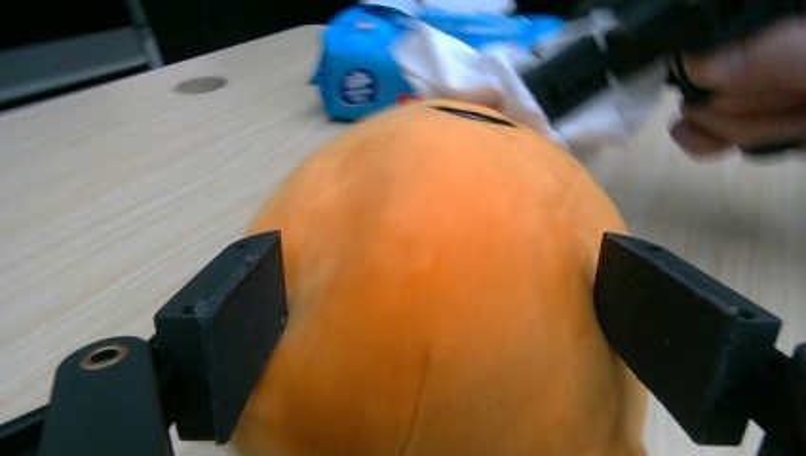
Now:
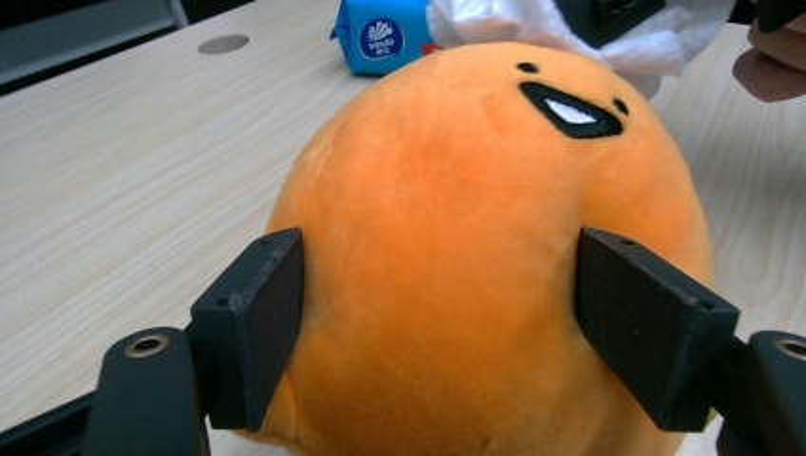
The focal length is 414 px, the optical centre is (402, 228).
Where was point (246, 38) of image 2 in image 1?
[223, 81]
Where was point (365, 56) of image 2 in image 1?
[344, 102]
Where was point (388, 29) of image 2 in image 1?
[368, 79]
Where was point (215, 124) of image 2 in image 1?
[189, 161]
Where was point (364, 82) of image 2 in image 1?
[341, 126]
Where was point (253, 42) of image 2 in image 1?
[231, 85]
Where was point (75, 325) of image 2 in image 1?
[20, 368]
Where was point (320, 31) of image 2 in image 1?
[297, 77]
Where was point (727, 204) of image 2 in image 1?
[680, 250]
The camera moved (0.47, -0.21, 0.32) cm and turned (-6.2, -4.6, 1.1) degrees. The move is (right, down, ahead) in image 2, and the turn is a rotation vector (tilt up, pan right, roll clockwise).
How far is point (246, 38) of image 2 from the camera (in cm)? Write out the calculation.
Match in image 1: (223, 81)
Lens distortion: small
With the camera's turn undone = (223, 81) rotated by (6.2, 4.6, -1.1) degrees = (251, 37)
Shift in x = 251 - 246 = 5 px, too small to triangulate
Depth ≈ 41.0 cm
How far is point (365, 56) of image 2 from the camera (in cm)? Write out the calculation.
Match in image 1: (344, 102)
Lens distortion: small
With the camera's turn undone = (344, 102) rotated by (6.2, 4.6, -1.1) degrees = (373, 53)
Shift in x = 373 - 365 = 8 px, too small to triangulate
Depth ≈ 31.1 cm
